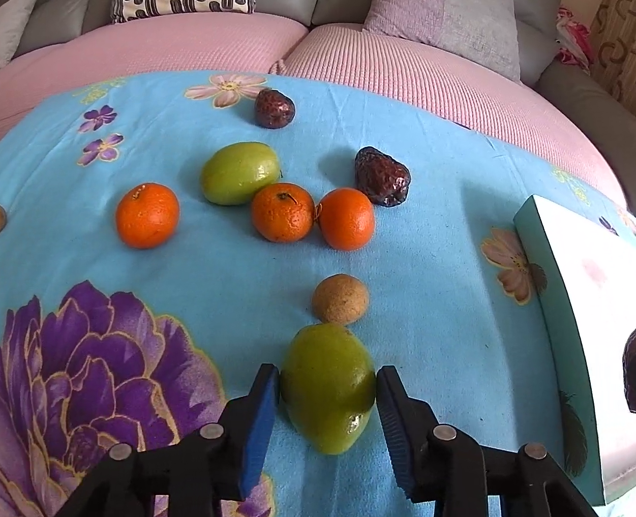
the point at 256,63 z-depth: 404 mm
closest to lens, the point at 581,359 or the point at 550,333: the point at 581,359
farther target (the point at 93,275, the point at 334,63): the point at 334,63
